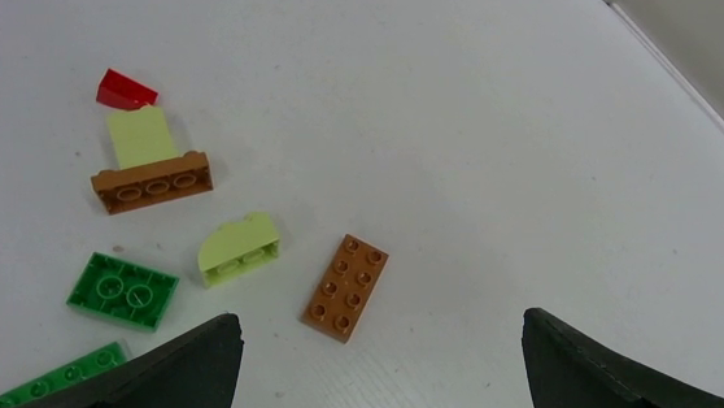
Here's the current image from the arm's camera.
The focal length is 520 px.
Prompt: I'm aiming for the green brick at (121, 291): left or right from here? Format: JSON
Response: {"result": "left"}

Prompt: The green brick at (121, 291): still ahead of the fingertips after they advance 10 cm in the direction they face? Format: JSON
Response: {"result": false}

